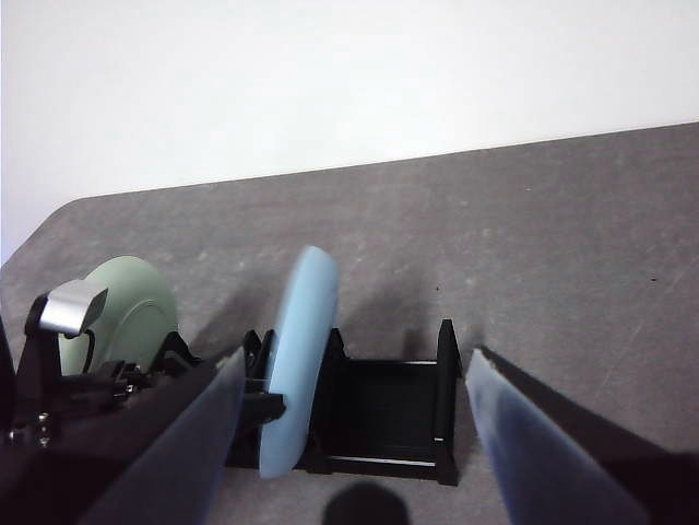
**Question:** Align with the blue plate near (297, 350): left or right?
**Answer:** The blue plate lies to the gripper's left.

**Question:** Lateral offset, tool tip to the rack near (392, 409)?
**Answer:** The arm's lateral step to align the jaws with the rack is 3.4 centimeters to the right.

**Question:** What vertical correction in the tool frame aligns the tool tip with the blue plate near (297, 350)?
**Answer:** The TCP, moving up or down in gripper coordinates to center on the blue plate near (297, 350), needs to go 11.1 centimeters down.

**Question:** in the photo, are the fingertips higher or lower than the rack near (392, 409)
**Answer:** The fingertips are higher in the photo.

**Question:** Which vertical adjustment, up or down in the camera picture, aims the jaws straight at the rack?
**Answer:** The gripper, to aim squarely at the rack, must move in the image down.

